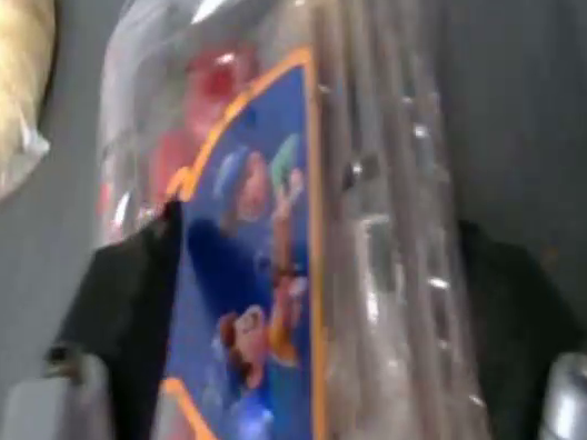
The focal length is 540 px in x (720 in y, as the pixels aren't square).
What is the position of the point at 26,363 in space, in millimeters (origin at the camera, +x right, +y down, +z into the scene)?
(-113, 46, 219)

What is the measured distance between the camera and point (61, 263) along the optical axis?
0.709 feet

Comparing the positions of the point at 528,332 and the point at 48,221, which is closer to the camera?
the point at 528,332

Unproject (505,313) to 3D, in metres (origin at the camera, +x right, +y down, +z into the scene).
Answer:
(0.037, 0.013, 0.098)

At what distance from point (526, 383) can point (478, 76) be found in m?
0.063

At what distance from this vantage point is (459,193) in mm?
129

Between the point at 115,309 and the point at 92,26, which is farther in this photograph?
the point at 92,26

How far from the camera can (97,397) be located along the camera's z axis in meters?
0.080

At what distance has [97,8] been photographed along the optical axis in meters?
0.234

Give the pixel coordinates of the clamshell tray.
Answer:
(322, 181)

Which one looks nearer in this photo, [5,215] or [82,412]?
[82,412]

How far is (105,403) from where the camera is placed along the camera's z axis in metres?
0.083

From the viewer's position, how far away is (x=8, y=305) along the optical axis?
234mm

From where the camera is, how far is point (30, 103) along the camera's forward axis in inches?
9.13

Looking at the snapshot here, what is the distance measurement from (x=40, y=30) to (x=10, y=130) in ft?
0.121

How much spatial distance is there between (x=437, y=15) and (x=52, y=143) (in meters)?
0.172

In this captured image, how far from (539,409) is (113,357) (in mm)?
69

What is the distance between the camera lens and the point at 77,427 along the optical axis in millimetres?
75
